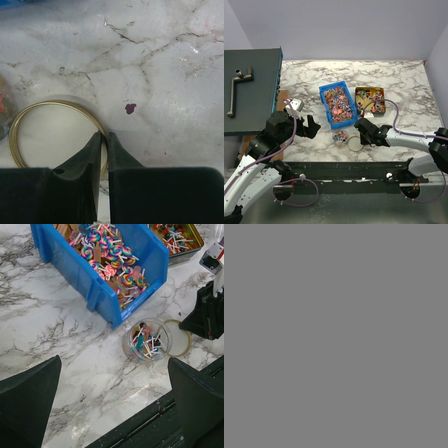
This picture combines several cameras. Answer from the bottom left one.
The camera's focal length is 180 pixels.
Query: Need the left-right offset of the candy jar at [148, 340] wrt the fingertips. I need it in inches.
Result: 2.3 in right.
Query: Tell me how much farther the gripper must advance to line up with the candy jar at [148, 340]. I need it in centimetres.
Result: 14.8 cm.
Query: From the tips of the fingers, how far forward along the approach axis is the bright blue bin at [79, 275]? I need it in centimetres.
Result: 19.8 cm.
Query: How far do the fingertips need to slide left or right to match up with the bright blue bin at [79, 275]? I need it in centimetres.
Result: 6.6 cm left.
